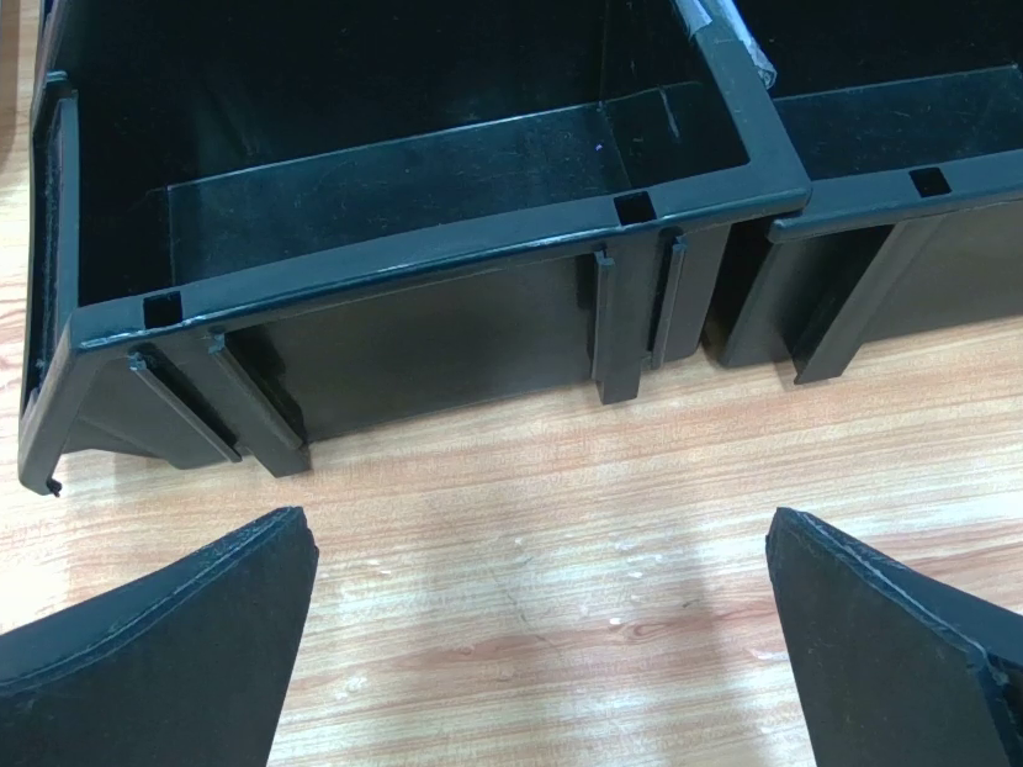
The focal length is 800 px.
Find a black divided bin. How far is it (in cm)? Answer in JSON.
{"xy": [392, 205], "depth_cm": 24.9}
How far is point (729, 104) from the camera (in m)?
0.174
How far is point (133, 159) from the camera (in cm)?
22.6
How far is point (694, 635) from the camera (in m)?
0.201
